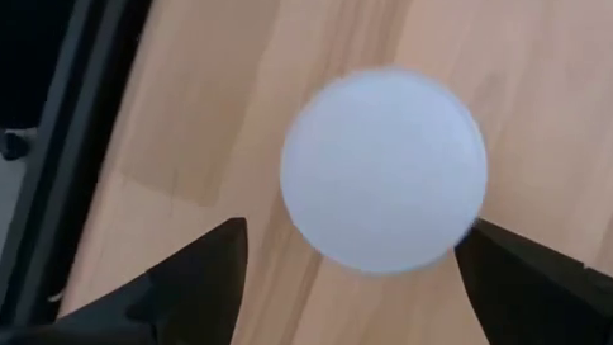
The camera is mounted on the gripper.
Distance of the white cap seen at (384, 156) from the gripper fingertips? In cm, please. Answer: From the end effector fingertips to the white cap seen at (384, 156) it is 3.1 centimeters.
